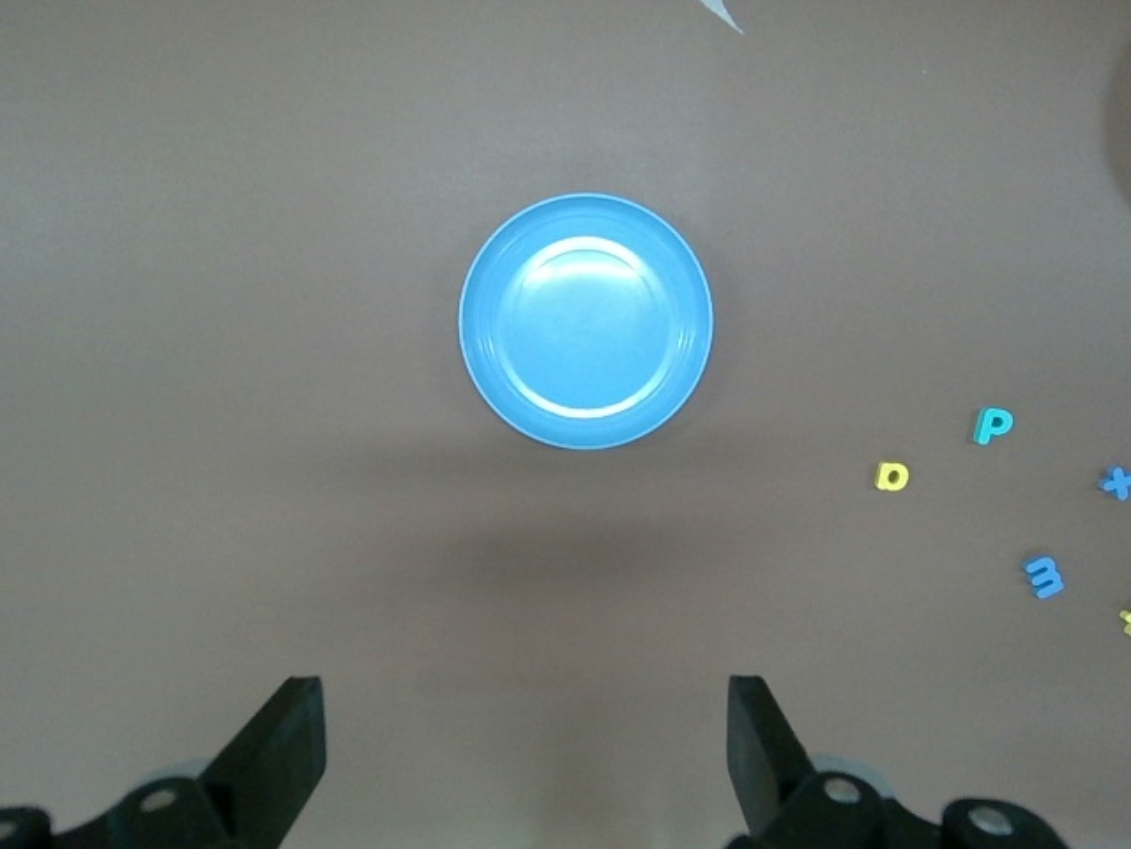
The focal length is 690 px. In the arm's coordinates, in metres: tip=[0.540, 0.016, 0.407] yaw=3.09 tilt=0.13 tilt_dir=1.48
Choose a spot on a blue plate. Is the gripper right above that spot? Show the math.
Blue plate: at (587, 319)
Spot straight below the gripper: (561, 399)
Error right in the picture ≈ 0.022 m
Error up in the picture ≈ 0.064 m
Picture right, in the arm's axes = (cos(yaw), sin(yaw)) = (cos(3.09), sin(3.09)) = (-0.999, 0.052)
Picture up, in the arm's axes = (-sin(yaw), cos(yaw)) = (-0.052, -0.999)
Move = error right · picture right + error up · picture up = 0.022 · (-0.999, 0.052) + 0.064 · (-0.052, -0.999) = (-0.025, -0.063) m
New position = tip + move = (0.540, 0.016) + (-0.025, -0.063) = (0.515, -0.047) m
Length of the move = √((-0.025)² + (-0.063)²) = 0.068 m
Lined up (within 0.02 m)? 0.068 ≥ 0.02, so no
